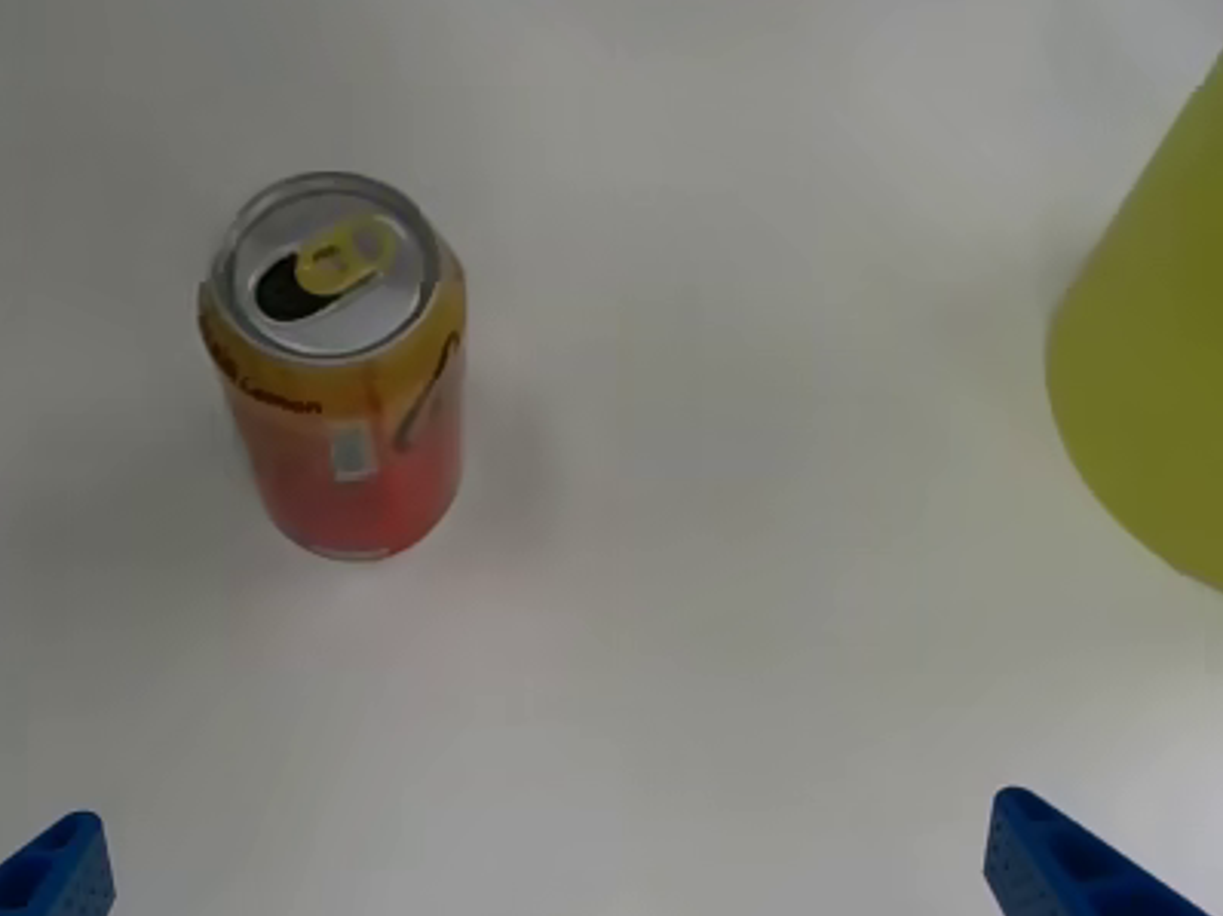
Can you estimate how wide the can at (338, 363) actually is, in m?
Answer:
About 0.061 m.
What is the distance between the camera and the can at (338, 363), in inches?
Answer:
That's 10.8 in.
